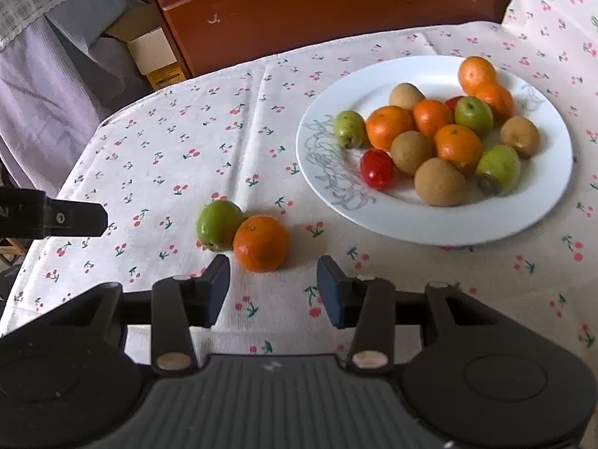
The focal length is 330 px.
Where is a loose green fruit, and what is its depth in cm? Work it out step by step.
Location: (220, 224)
Opposite edges: (207, 248), (229, 201)
Size in the image = √((229 − 207)² + (248 − 201)²) = 52 px
Physical size ≈ 3.2 cm
Distance from the camera = focal length × physical size ÷ size in the image = 330 × 3.2 ÷ 52 = 20.3 cm
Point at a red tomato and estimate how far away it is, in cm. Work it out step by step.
Location: (377, 169)
Opposite edges: (374, 189), (380, 149)
Size in the image = √((380 − 374)² + (189 − 149)²) = 40 px
Physical size ≈ 2.5 cm
Distance from the camera = focal length × physical size ÷ size in the image = 330 × 2.5 ÷ 40 = 20.6 cm
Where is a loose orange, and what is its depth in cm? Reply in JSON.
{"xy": [260, 242], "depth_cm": 18.0}
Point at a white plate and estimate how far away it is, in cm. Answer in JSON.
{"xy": [544, 207], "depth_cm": 13.9}
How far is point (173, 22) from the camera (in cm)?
37.4
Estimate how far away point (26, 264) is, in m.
0.263
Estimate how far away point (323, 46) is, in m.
0.369
